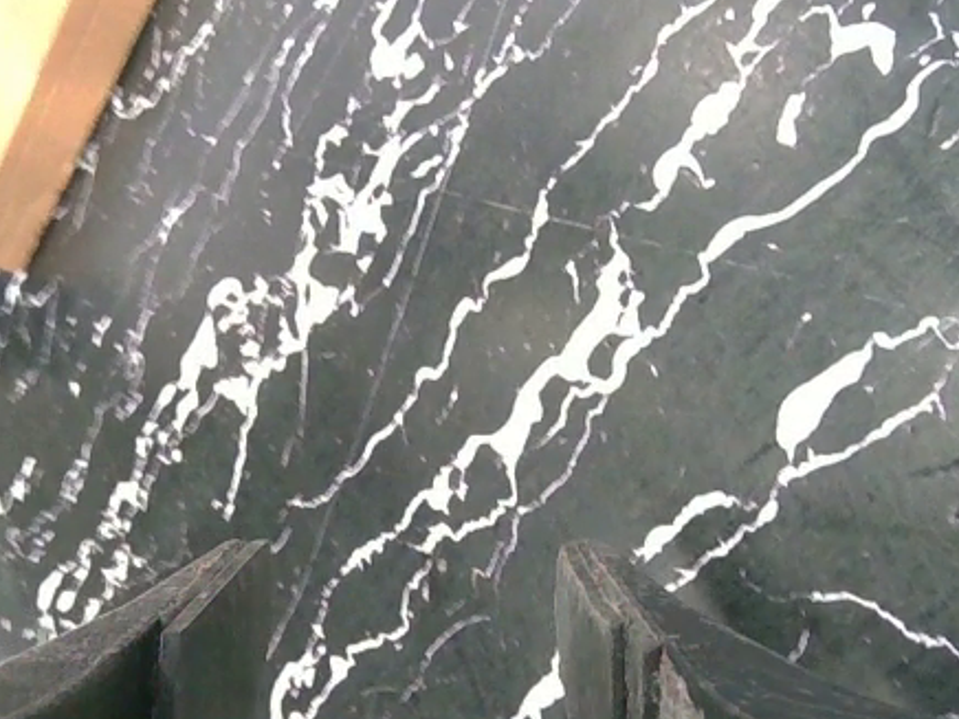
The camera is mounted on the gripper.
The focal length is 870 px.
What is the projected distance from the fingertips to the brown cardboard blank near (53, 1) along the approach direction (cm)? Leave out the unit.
32.0
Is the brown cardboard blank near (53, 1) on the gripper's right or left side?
left
